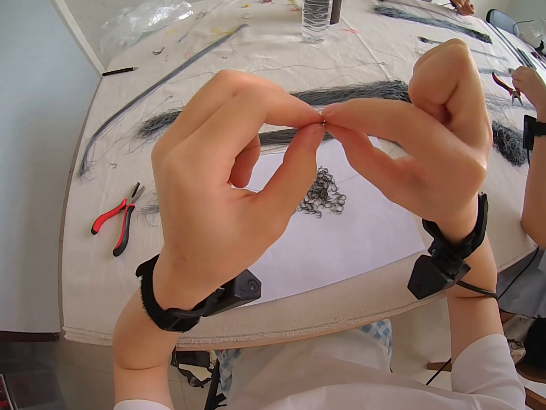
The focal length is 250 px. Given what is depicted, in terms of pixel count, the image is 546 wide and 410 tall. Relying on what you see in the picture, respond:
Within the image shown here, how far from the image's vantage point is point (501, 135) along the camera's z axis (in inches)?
14.62

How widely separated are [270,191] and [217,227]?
3.0 cm

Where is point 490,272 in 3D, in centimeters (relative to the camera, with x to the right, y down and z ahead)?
(25.6, 7.7, 20.3)

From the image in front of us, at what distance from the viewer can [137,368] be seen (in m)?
0.198

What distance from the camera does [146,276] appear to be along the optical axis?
0.167m

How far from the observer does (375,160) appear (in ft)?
0.412

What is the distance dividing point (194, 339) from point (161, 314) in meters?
0.163

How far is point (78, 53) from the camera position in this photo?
117.0 cm

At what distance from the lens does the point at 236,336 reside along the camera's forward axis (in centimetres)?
28.5

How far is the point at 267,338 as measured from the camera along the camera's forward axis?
0.933 feet

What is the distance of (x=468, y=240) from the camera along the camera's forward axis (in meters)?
0.157

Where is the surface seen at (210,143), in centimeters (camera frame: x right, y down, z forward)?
(-2.4, -2.4, 9.4)

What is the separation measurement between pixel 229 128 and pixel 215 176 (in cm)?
2.0

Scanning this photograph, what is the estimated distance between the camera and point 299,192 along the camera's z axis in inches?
4.86

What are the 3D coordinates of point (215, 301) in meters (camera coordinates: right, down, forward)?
(-0.047, 0.080, 0.193)
